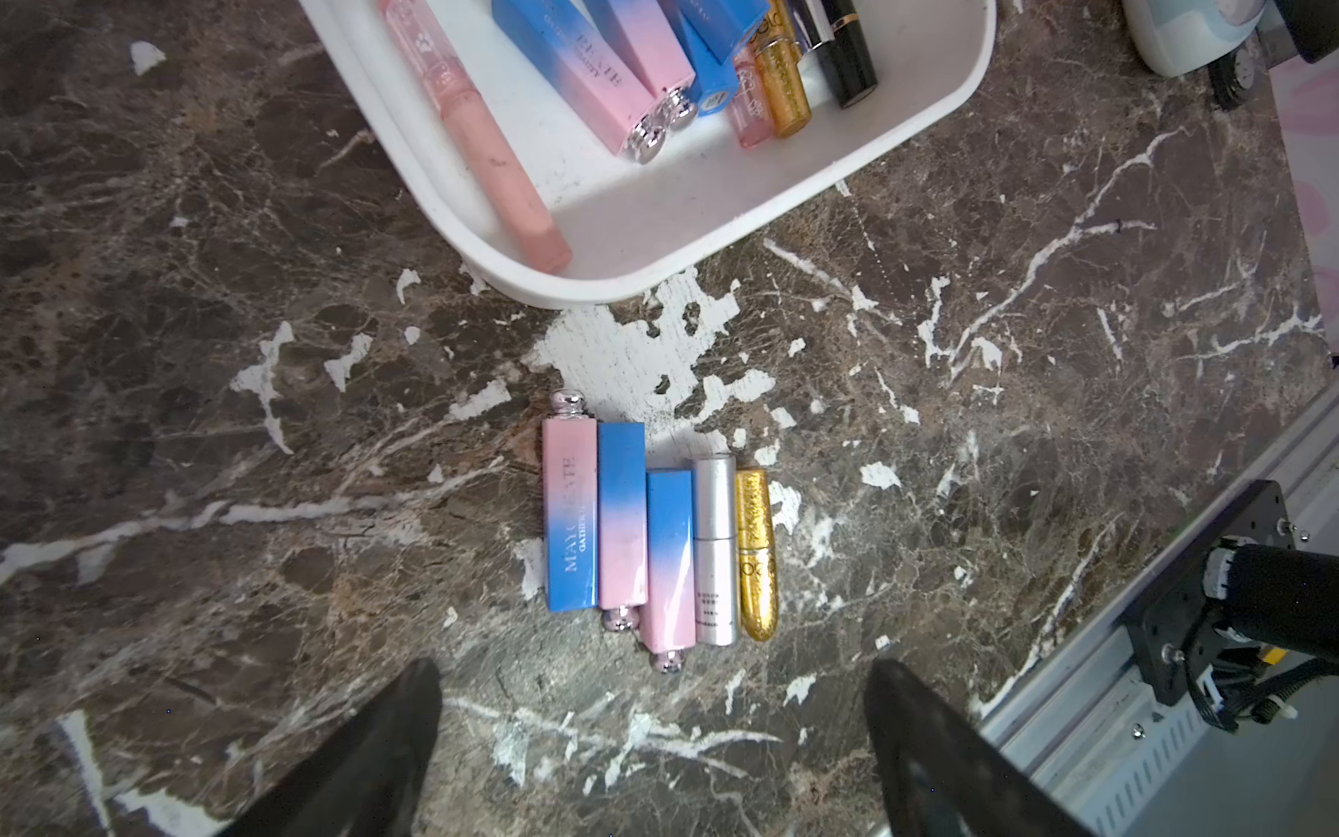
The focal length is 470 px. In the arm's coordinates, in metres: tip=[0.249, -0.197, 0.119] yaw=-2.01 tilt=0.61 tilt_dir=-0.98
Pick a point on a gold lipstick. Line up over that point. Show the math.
Gold lipstick: pixel (760, 594)
Going straight down, the gripper lands at: (575, 568)
Offset right in the image ≈ 0.083 m
Offset up in the image ≈ -0.019 m
Image right, in the arm's axes = (cos(yaw), sin(yaw)) = (cos(-2.01), sin(-2.01)) = (-0.425, -0.905)
Image up, in the arm's axes = (-sin(yaw), cos(yaw)) = (0.905, -0.425)
Move = offset right × image right + offset up × image up = 0.083 × (-0.425, -0.905) + (-0.019) × (0.905, -0.425) = (-0.052, -0.067) m
Target = tip + move = (0.249, -0.197) + (-0.052, -0.067) = (0.197, -0.264) m
Distance to move = √((-0.052)² + (-0.067)²) = 0.085 m
Lined up to begin with (within 0.02 m)? 0.085 ≥ 0.02, so no
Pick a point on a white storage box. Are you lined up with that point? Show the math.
White storage box: pixel (644, 219)
Going straight down, the gripper lands at: (575, 568)
Offset right in the image ≈ 0.032 m
Offset up in the image ≈ 0.138 m
Image right, in the arm's axes = (cos(yaw), sin(yaw)) = (cos(-2.01), sin(-2.01)) = (-0.425, -0.905)
Image up, in the arm's axes = (-sin(yaw), cos(yaw)) = (0.905, -0.425)
Move = offset right × image right + offset up × image up = 0.032 × (-0.425, -0.905) + 0.138 × (0.905, -0.425) = (0.111, -0.088) m
Target = tip + move = (0.249, -0.197) + (0.111, -0.088) = (0.360, -0.285) m
Distance to move = √(0.111² + (-0.088)²) = 0.142 m
Lined up (within 0.02 m)? 0.142 ≥ 0.02, so no
